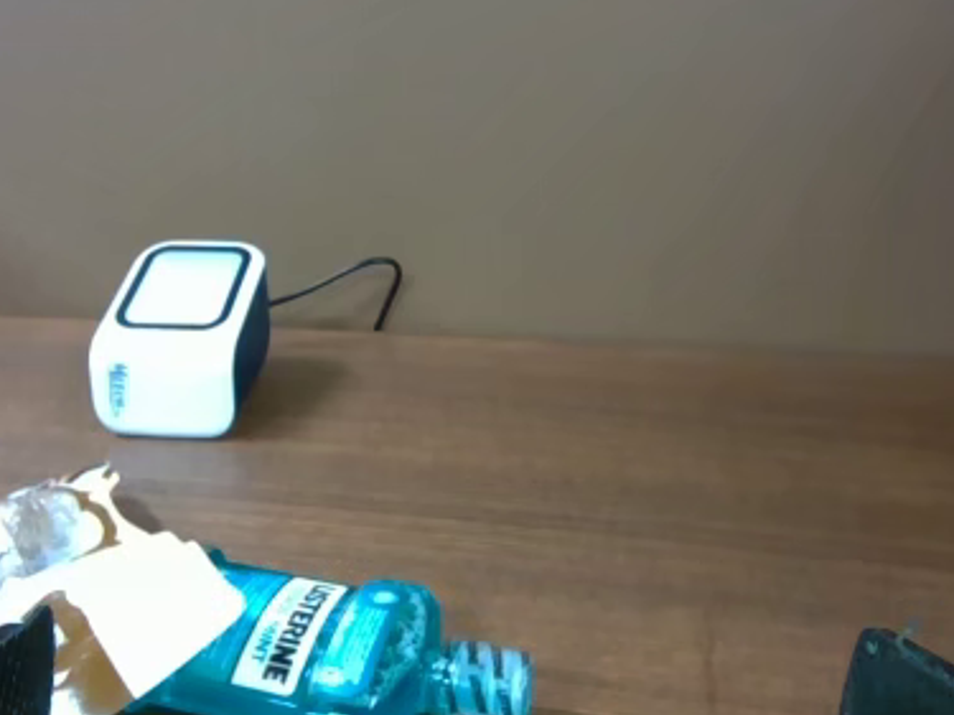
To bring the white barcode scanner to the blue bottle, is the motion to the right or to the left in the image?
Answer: right
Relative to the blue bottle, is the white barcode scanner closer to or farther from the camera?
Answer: farther
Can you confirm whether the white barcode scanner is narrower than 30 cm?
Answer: yes
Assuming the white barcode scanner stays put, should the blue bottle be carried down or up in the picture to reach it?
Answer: up
